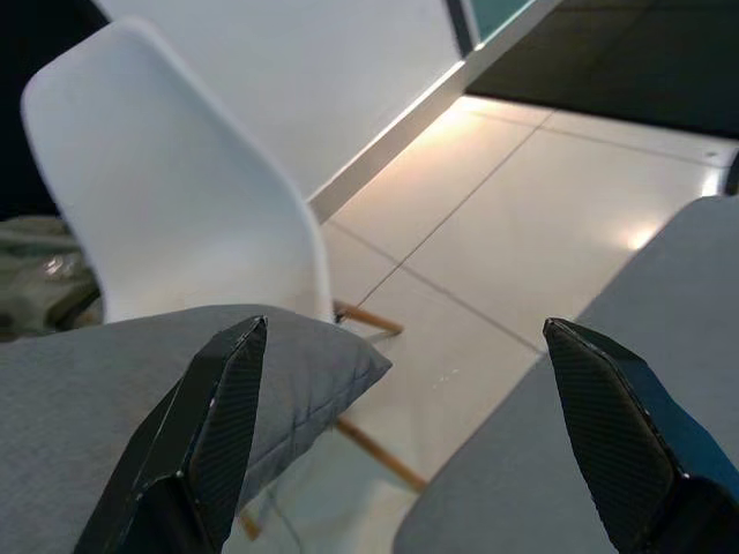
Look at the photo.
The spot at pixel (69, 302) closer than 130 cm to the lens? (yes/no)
yes
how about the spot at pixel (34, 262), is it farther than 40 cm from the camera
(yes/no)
yes
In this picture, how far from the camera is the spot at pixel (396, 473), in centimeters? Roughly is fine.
about 87 cm
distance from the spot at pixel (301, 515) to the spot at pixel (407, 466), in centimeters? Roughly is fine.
about 22 cm
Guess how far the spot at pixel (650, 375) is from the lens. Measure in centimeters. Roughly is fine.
about 8 cm
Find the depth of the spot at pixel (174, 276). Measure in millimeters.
about 803 mm
